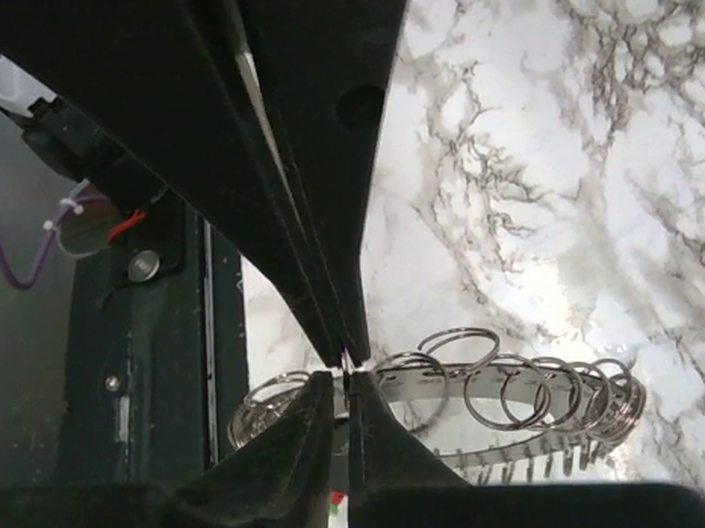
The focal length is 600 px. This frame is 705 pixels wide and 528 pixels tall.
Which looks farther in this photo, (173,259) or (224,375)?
(173,259)

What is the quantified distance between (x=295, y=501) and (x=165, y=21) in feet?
0.18

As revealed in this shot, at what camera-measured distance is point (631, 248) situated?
369 mm

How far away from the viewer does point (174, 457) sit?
40.8 centimetres

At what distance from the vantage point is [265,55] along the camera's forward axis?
0.08 meters

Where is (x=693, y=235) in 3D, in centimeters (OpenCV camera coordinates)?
(20.9, -1.8, 36.0)

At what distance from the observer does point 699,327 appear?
332 millimetres

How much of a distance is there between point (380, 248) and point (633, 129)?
7.61 inches

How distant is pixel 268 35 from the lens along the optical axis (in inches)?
2.90

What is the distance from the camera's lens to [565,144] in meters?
0.42

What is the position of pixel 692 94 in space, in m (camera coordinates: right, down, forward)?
(0.233, -0.116, 0.408)

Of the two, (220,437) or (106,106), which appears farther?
(220,437)

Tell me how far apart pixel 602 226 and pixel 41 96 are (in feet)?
1.26

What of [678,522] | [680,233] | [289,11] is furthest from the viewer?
[680,233]

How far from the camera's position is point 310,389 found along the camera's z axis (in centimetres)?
12.7

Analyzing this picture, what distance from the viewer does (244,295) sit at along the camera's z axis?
45.8 centimetres

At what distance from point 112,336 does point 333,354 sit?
15.22 inches

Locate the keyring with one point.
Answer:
[513, 383]
